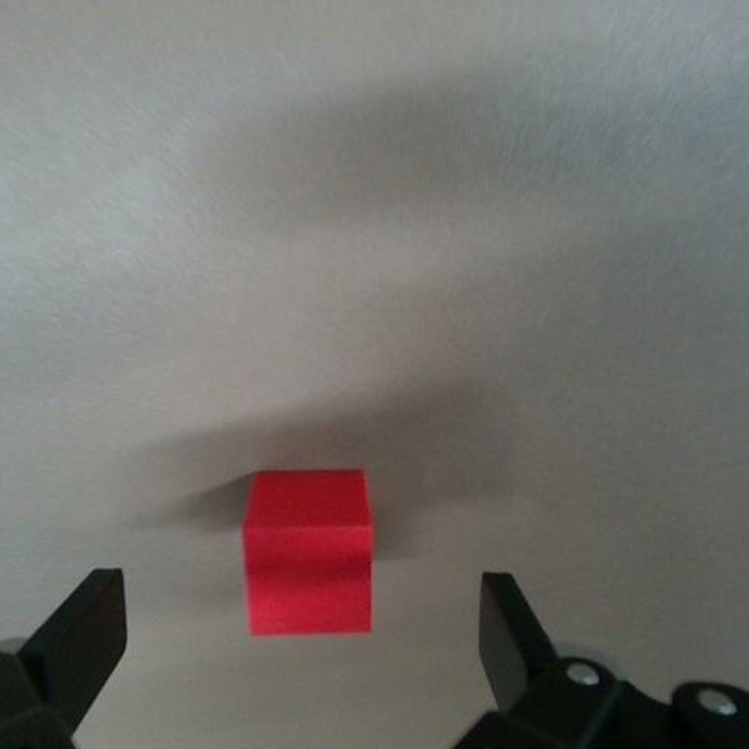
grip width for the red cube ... 0.033 meters
